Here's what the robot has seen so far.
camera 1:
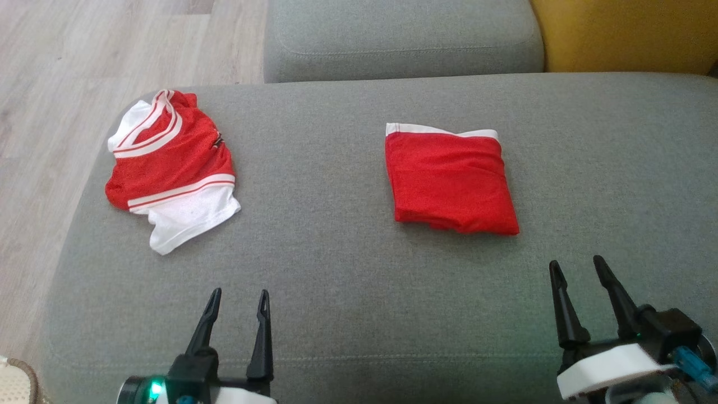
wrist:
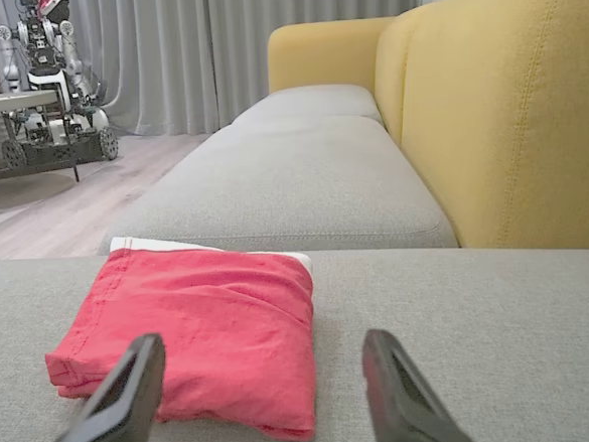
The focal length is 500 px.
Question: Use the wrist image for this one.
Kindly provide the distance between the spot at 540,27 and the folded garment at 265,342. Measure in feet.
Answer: 1.6

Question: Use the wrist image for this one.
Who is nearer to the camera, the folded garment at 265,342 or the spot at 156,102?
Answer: folded garment at 265,342

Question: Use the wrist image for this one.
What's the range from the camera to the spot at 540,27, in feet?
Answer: 1.9

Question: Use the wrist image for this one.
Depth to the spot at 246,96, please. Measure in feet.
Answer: 12.4

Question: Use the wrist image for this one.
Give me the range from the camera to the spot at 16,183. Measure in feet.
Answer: 8.7

